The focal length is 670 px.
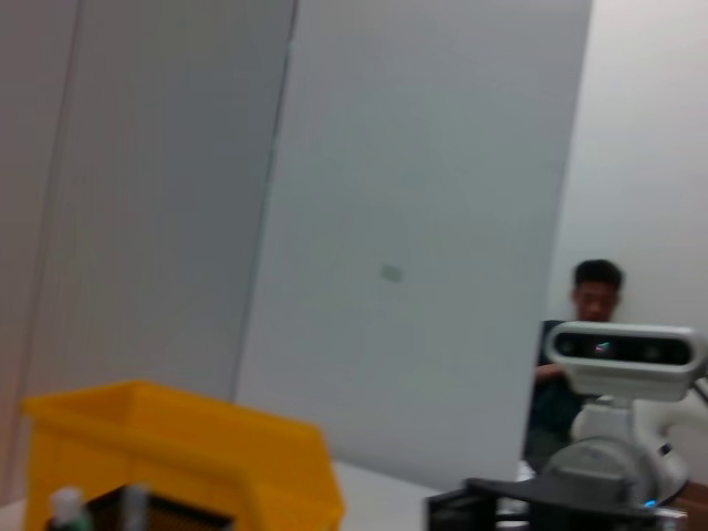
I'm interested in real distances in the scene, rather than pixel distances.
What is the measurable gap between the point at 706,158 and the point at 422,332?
2.019 metres

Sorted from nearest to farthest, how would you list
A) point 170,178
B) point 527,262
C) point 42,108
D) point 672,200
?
point 42,108 → point 170,178 → point 527,262 → point 672,200

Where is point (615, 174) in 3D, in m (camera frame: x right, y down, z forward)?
(1.000, -0.353, 2.525)

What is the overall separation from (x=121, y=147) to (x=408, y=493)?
511mm

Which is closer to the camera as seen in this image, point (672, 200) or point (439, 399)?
point (439, 399)

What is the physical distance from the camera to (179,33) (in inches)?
27.97

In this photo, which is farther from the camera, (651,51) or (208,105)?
(651,51)

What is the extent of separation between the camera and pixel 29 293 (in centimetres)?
57.0

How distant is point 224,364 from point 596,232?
1.971 meters

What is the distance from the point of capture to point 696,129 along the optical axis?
8.084 ft

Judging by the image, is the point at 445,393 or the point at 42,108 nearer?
the point at 42,108

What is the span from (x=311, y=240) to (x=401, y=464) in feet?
1.070

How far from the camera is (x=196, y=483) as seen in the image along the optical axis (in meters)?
0.449

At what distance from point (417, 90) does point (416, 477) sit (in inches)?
20.34

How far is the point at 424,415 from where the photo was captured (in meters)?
0.897

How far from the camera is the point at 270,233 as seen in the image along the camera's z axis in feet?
3.117

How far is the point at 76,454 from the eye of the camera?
0.476 meters

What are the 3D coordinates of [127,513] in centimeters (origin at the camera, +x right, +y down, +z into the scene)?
(-12.2, 13.6, 37.8)

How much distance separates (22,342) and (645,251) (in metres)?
2.361

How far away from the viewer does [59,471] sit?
1.577ft

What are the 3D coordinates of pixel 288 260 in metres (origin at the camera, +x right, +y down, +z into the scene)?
(-0.082, -0.012, 0.944)

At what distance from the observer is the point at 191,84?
744 mm

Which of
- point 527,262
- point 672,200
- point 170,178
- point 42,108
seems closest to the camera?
point 42,108
